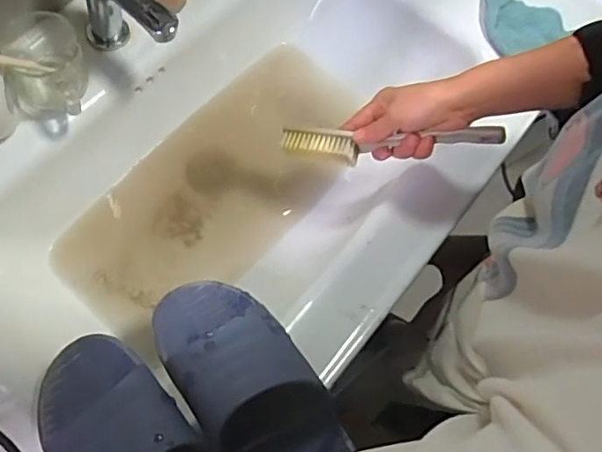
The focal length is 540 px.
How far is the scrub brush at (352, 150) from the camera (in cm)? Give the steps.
Edge pixels: (281, 146), (504, 143)
Physical size across the view ≈ 23.1 cm
Apparent size = √((504 − 281)² + (146 − 143)²) = 223 px
Depth = focal length × physical size / apparent size = 540 × 23.1 / 223 = 55.9 cm
